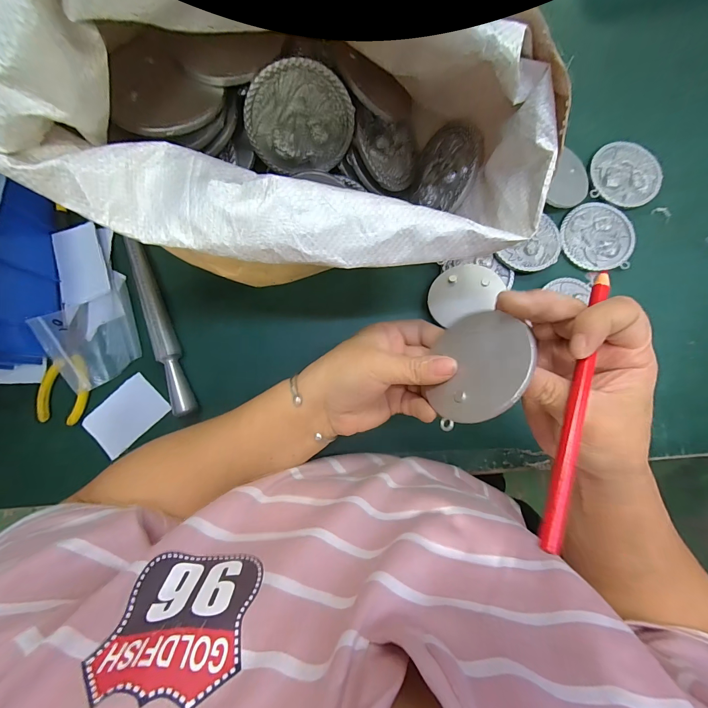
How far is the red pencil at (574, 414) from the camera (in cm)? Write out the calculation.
Edges: (601, 272), (548, 552)
Physical span across the view ≈ 15.7 cm
Apparent span = √((601 - 548)² + (552 - 272)²) = 285 px
Focal length ≈ 320 px
Depth = focal length · physical span / apparent span = 320 · 15.7 / 285 = 17.6 cm
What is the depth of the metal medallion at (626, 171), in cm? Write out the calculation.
Edges: (589, 174), (663, 174)
Physical span across the view ≈ 8.0 cm
Apparent span = 663 - 589 = 74 px
Depth = focal length · physical span / apparent span = 320 · 8.0 / 74 = 34.6 cm
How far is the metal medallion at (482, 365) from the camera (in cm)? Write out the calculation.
Edges: (480, 312), (480, 422)
Physical span across the view ≈ 7.0 cm
Apparent span = 422 - 312 = 110 px
Depth = focal length · physical span / apparent span = 320 · 7.0 / 110 = 20.4 cm
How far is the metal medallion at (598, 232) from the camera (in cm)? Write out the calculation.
Edges: (559, 236), (635, 236)
Physical span across the view ≈ 8.0 cm
Apparent span = 635 - 559 = 76 px
Depth = focal length · physical span / apparent span = 320 · 8.0 / 76 = 33.7 cm
